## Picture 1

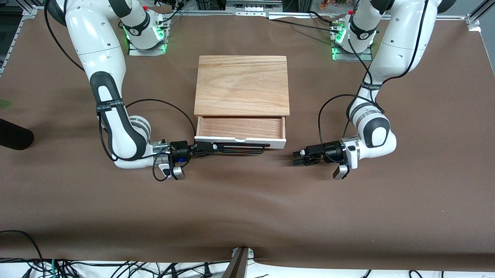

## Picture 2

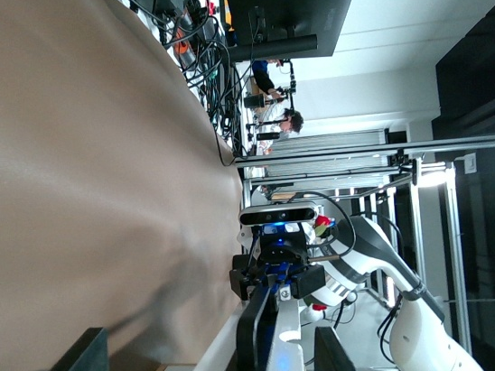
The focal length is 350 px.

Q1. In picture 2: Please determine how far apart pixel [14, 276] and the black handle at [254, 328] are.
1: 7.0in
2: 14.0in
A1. 1

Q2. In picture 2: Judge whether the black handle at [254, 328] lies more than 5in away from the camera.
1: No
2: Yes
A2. 2

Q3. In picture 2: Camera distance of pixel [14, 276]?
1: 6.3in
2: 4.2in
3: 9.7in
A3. 3

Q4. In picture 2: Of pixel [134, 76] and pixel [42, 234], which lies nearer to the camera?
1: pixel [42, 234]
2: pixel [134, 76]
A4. 1

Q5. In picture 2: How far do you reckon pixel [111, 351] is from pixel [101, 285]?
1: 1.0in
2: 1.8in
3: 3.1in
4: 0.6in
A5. 3

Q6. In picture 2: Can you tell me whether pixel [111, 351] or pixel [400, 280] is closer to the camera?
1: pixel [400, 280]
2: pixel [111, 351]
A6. 2

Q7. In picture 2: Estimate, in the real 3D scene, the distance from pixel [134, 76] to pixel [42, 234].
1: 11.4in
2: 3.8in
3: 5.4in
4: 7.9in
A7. 1

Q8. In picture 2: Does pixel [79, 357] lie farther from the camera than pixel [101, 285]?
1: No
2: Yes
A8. 1

